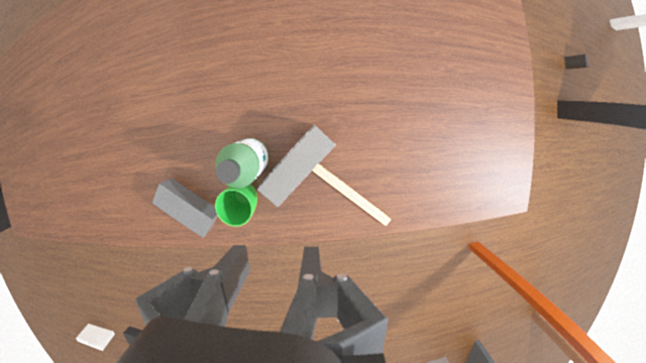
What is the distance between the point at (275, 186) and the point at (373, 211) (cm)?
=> 19.6 cm
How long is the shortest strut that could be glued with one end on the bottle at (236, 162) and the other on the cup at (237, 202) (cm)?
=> 0.8 cm
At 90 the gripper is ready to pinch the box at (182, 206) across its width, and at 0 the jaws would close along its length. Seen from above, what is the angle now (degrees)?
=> 34°
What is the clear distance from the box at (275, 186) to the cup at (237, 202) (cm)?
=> 1.6 cm
